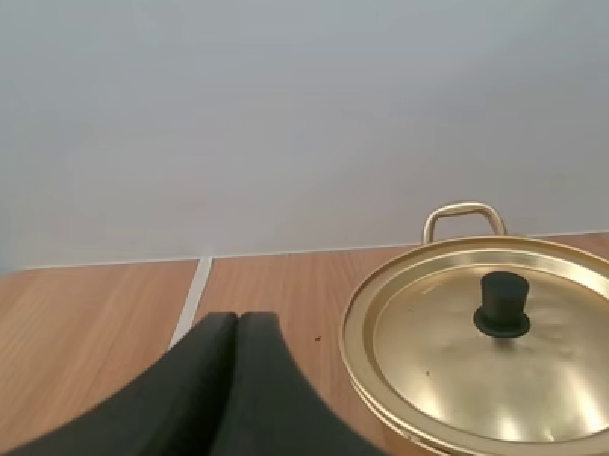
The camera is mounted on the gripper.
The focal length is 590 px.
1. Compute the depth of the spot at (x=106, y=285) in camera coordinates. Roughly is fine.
Around 52 centimetres
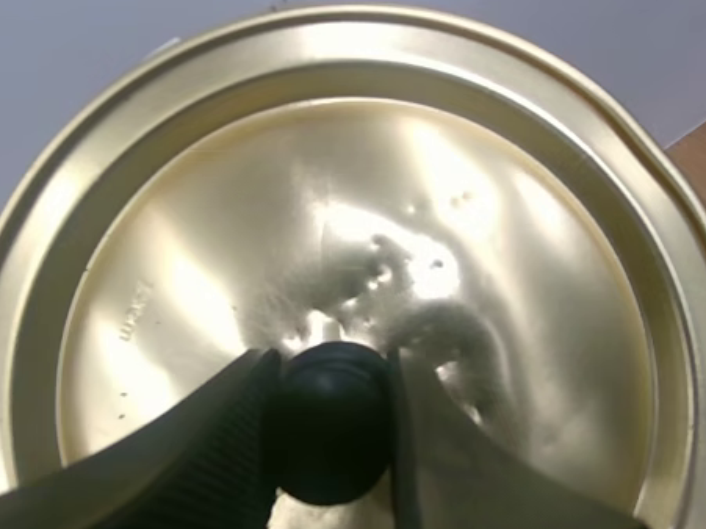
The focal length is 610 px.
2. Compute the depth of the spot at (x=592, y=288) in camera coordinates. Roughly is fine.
Around 14 centimetres
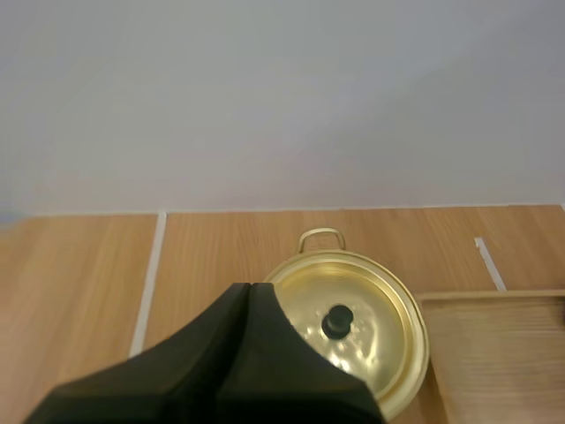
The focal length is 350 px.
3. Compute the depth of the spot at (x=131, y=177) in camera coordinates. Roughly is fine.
Around 44 centimetres
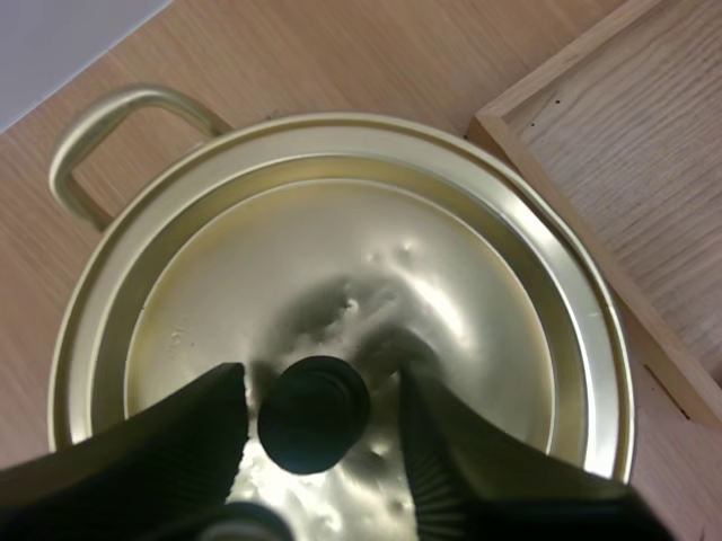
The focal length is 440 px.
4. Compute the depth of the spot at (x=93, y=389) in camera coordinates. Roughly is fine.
Around 14 centimetres
